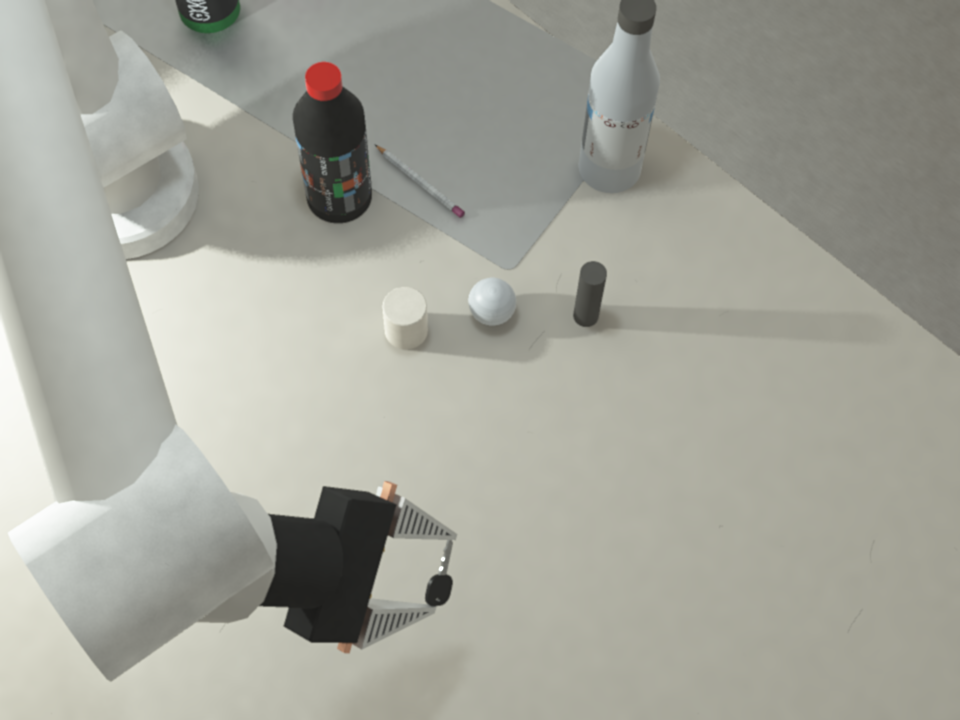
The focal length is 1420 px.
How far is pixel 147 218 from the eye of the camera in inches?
50.44

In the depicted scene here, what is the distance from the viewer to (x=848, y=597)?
1.174 metres

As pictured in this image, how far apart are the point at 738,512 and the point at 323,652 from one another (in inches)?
14.44

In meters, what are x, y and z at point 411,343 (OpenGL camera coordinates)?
(-0.061, 0.015, -1.257)

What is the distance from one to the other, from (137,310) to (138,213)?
42.7cm

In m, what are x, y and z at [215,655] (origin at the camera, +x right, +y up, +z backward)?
(-0.213, -0.238, -1.144)

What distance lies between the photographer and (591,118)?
1260 millimetres

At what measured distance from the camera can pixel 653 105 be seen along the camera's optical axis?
48.84 inches

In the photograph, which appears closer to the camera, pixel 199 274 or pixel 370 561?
pixel 370 561

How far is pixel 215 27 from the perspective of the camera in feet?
4.624

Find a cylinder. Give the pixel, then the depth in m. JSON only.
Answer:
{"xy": [405, 317], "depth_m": 1.227}

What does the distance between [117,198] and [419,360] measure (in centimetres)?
30.5

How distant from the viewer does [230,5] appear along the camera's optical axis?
4.588 ft

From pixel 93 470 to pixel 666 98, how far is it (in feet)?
5.259

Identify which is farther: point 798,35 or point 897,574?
point 798,35

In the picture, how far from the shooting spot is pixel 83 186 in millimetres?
872

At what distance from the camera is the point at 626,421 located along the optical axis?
124.0 cm

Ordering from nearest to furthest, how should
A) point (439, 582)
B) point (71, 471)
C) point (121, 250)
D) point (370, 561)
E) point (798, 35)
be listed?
point (71, 471)
point (121, 250)
point (370, 561)
point (439, 582)
point (798, 35)
